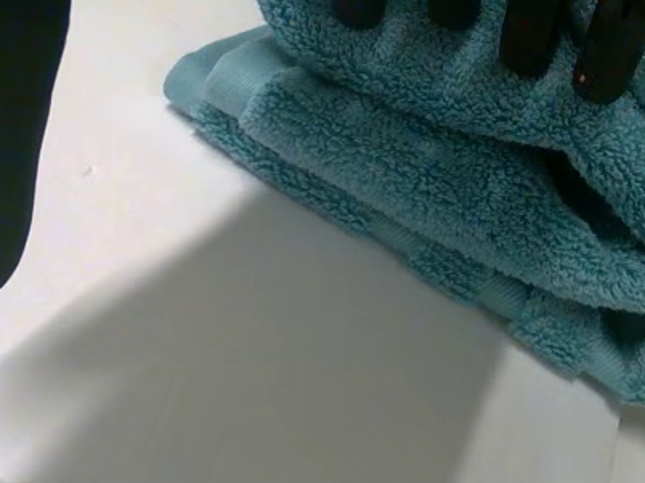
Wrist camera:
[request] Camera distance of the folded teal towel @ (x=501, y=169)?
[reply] 16.7 centimeters
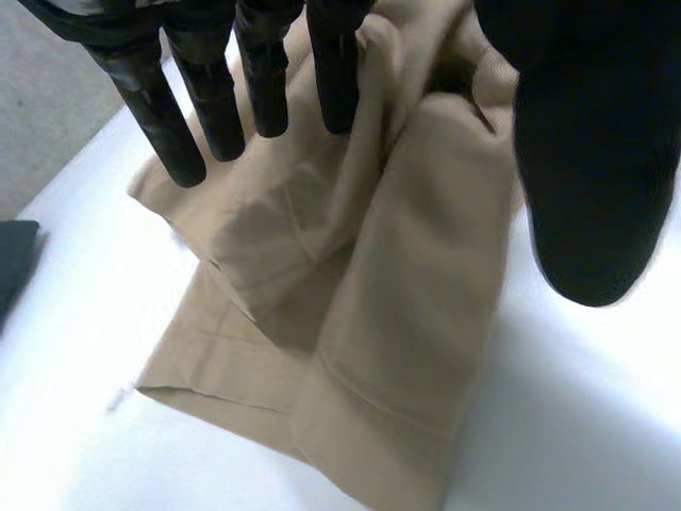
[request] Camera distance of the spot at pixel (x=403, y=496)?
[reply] 17.4 centimeters
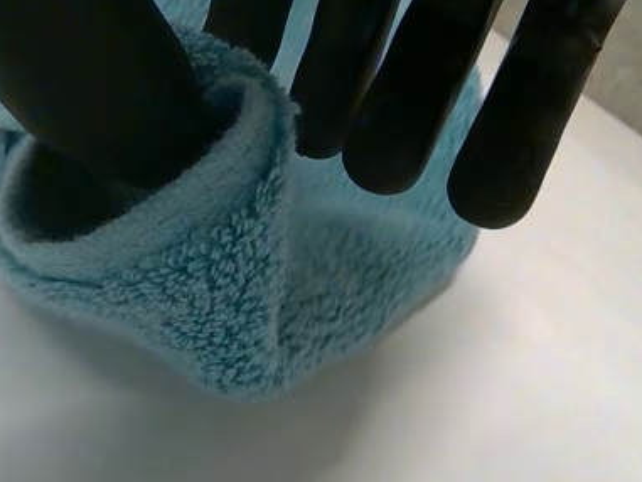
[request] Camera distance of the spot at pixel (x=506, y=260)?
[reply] 26.1 centimeters
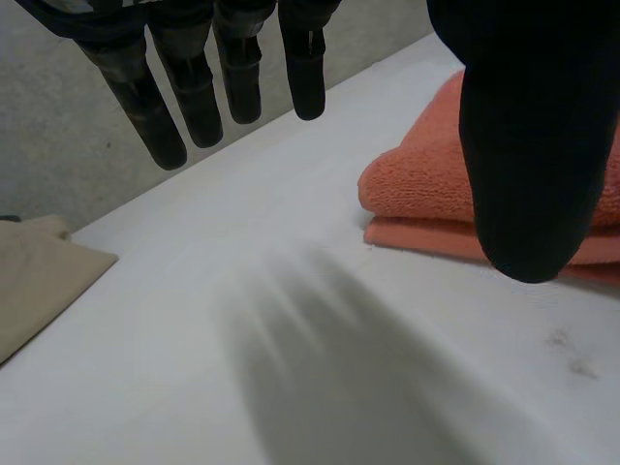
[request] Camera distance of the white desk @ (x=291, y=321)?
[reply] 24.3 centimeters
